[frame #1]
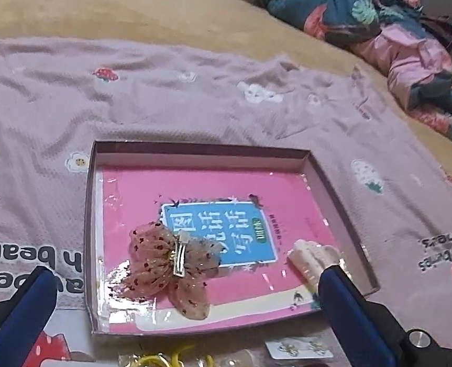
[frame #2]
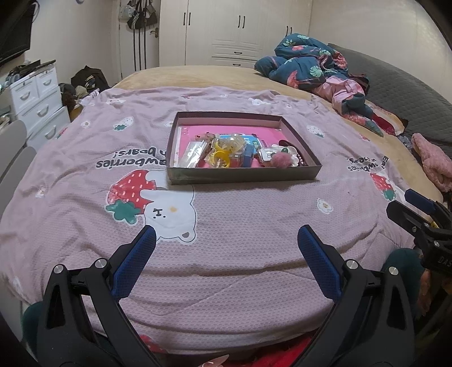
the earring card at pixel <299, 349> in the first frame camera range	10.8 inches
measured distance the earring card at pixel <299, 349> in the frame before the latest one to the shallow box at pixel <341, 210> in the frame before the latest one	7.6 inches
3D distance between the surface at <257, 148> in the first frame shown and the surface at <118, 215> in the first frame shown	8.0 inches
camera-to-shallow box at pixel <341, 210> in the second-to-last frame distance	15.8 inches
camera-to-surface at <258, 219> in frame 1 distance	15.2 inches
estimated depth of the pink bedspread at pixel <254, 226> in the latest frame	9.5 inches
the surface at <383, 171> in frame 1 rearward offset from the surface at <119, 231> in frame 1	7.9 inches
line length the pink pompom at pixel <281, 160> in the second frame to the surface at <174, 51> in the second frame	103.6 inches
